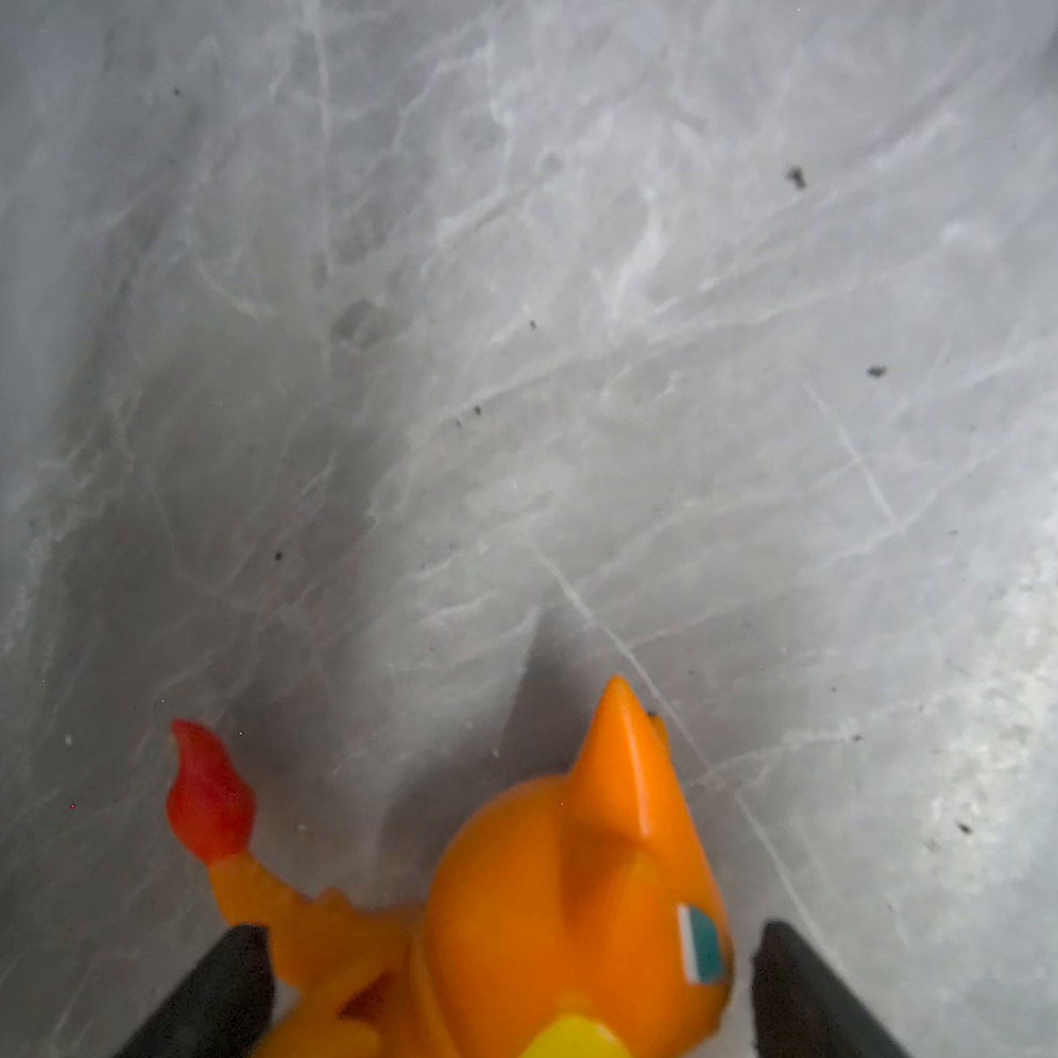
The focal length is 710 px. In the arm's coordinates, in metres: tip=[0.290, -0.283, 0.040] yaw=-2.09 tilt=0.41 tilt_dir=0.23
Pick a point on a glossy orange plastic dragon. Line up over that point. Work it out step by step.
Glossy orange plastic dragon: at (542, 1002)
Spot straight below the gripper: (516, 961)
Error right in the image ~ 0.006 m
Error up in the image ~ 0.006 m, ignoring height (the point only appears below the landing spot because of the viewpoint)
Image right, in the arm's axes = (cos(yaw), sin(yaw)) = (cos(-2.09), sin(-2.09)) = (-0.496, -0.868)
Image up, in the arm's axes = (-sin(yaw), cos(yaw)) = (0.868, -0.496)
Move = error right * image right + error up * image up = 0.006 * (-0.496, -0.868) + 0.006 * (0.868, -0.496) = (0.002, -0.008) m
New position = tip + move = (0.290, -0.283) + (0.002, -0.008) = (0.292, -0.291) m
Length of the move = sqrt(0.002**2 + (-0.008)**2) = 0.008 m
Lined up before the move (within 0.02 m)? 0.008 < 0.02, so yes
